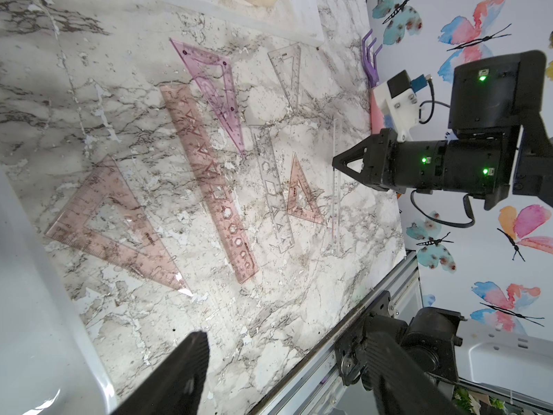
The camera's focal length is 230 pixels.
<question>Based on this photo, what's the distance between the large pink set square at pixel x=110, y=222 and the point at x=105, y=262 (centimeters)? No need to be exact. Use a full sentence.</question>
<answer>A string stretched from the large pink set square at pixel x=110, y=222 to the point at x=105, y=262 would measure 3 centimeters.</answer>
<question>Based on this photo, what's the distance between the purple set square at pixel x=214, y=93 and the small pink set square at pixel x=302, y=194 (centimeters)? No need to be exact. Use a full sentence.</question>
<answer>A string stretched from the purple set square at pixel x=214, y=93 to the small pink set square at pixel x=302, y=194 would measure 17 centimeters.</answer>
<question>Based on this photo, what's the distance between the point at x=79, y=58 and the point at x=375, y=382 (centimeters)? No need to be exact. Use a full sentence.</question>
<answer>A string stretched from the point at x=79, y=58 to the point at x=375, y=382 would measure 28 centimeters.</answer>
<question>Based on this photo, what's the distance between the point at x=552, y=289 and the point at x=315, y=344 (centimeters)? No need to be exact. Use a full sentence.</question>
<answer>A string stretched from the point at x=552, y=289 to the point at x=315, y=344 would measure 51 centimeters.</answer>
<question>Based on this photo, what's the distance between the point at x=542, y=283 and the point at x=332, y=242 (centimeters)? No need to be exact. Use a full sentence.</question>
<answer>A string stretched from the point at x=542, y=283 to the point at x=332, y=242 would measure 47 centimeters.</answer>
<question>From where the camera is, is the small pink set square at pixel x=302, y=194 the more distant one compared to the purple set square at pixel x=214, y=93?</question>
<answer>Yes.</answer>
